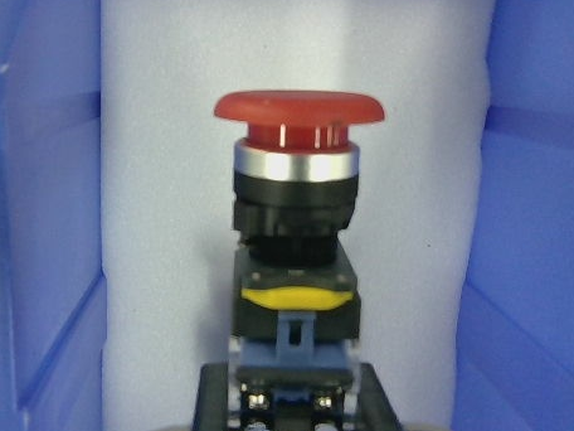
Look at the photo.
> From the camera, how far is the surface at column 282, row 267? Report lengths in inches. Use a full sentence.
The estimated depth of the surface at column 282, row 267 from the camera is 5.2 inches.
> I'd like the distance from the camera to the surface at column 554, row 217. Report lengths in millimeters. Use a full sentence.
In this image, the depth of the surface at column 554, row 217 is roughly 230 millimeters.
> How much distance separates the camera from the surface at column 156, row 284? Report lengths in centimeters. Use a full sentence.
From the viewpoint of this photo, the surface at column 156, row 284 is 28.3 centimeters away.
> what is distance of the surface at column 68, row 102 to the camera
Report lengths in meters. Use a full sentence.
The surface at column 68, row 102 appears at a camera distance of 0.208 meters.
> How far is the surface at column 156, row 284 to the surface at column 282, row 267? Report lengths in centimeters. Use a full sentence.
The surface at column 156, row 284 and the surface at column 282, row 267 are 16.4 centimeters apart.
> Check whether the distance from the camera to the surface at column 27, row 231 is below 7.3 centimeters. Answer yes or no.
no
